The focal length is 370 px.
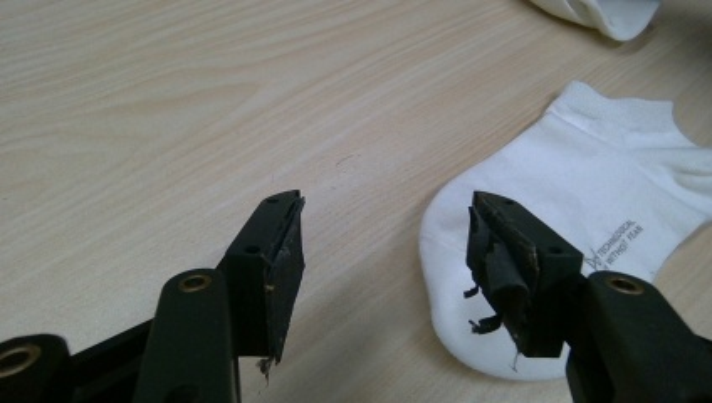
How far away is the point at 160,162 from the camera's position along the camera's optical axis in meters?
0.149

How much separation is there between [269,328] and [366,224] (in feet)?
0.270

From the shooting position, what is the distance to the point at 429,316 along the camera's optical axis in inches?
5.13

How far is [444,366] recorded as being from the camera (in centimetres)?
12.2

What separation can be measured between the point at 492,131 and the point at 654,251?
0.087m

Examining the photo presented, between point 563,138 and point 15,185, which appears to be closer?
point 15,185

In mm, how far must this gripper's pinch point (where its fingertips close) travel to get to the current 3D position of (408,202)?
43

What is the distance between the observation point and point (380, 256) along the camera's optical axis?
14.0 centimetres

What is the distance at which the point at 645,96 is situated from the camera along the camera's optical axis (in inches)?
8.39

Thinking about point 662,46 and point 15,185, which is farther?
point 662,46

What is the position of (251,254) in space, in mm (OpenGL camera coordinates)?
(-19, -10, -67)

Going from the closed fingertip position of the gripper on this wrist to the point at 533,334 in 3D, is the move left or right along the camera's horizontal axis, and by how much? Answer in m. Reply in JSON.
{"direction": "right", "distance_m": 0.026}

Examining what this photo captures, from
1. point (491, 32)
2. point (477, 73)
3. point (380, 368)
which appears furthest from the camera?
point (491, 32)

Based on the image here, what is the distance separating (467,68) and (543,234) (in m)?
0.154

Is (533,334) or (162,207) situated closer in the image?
(533,334)

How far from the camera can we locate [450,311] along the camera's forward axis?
12.4 cm

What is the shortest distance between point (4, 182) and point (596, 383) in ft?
0.633

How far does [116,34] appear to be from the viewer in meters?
0.183

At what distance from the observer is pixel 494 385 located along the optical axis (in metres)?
0.121

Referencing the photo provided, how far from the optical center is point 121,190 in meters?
0.140

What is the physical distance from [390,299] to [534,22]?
0.216m

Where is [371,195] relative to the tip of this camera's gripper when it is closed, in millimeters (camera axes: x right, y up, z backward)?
(-3, 10, -40)

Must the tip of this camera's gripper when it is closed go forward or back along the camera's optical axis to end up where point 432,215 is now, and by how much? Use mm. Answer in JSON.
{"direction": "forward", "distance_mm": 29}

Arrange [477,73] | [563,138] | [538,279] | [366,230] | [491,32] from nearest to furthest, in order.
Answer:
1. [538,279]
2. [366,230]
3. [563,138]
4. [477,73]
5. [491,32]

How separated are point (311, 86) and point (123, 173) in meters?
0.092

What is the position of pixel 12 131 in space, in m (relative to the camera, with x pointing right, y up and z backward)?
(-0.140, 0.029, -0.147)

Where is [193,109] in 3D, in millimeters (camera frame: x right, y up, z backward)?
(-74, 42, -165)
